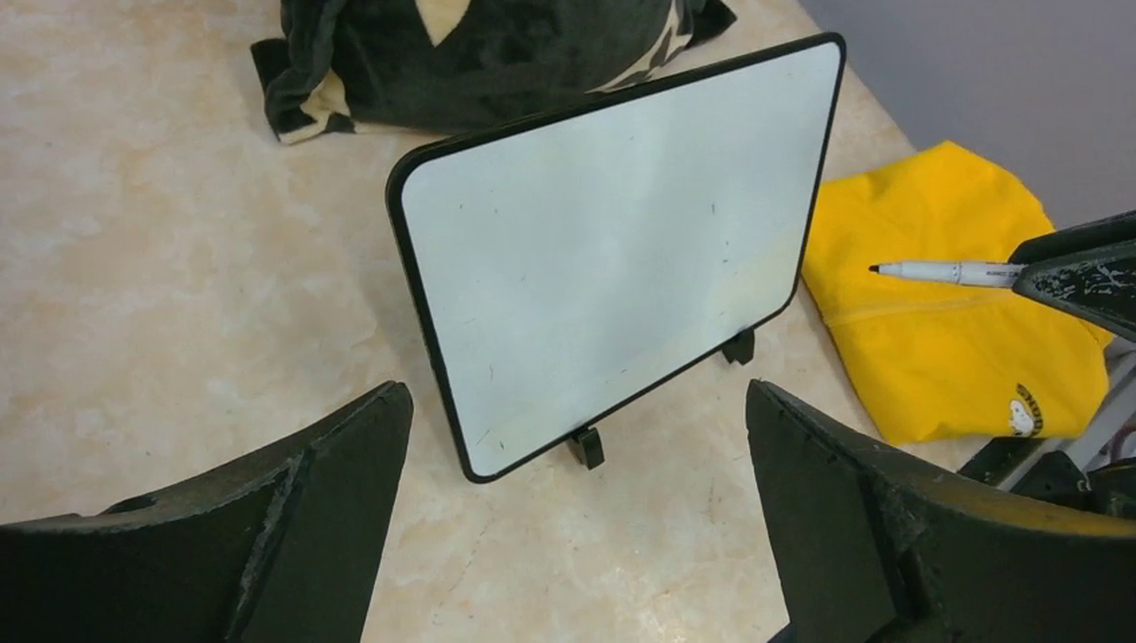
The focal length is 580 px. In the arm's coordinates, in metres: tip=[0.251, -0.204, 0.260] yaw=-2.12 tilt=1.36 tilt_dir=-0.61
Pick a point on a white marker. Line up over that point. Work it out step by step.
White marker: at (967, 273)
Where the gripper would land: (472, 528)
Error right in the picture ≈ 0.161 m
Error up in the picture ≈ 0.070 m
Picture right, in the arm's axes = (cos(yaw), sin(yaw)) = (cos(-2.12), sin(-2.12)) = (-0.522, -0.853)
Picture up, in the arm's axes = (-sin(yaw), cos(yaw)) = (0.853, -0.522)
Move = error right × picture right + error up × picture up = 0.161 × (-0.522, -0.853) + 0.070 × (0.853, -0.522) = (-0.024, -0.174) m
Target = tip + move = (0.251, -0.204) + (-0.024, -0.174) = (0.227, -0.378) m
Length of the move = √((-0.024)² + (-0.174)²) = 0.176 m
Lined up to begin with (within 0.02 m)? 0.176 ≥ 0.02, so no
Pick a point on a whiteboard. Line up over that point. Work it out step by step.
Whiteboard: at (602, 221)
Where the gripper would land: (472, 528)
Error right in the picture ≈ 0.040 m
Error up in the picture ≈ 0.134 m
Picture right, in the arm's axes = (cos(yaw), sin(yaw)) = (cos(-2.12), sin(-2.12)) = (-0.522, -0.853)
Picture up, in the arm's axes = (-sin(yaw), cos(yaw)) = (0.853, -0.522)
Move = error right × picture right + error up × picture up = 0.040 × (-0.522, -0.853) + 0.134 × (0.853, -0.522) = (0.093, -0.104) m
Target = tip + move = (0.251, -0.204) + (0.093, -0.104) = (0.344, -0.308) m
Length of the move = √(0.093² + (-0.104)²) = 0.140 m
Lined up to begin with (within 0.02 m)? 0.140 ≥ 0.02, so no
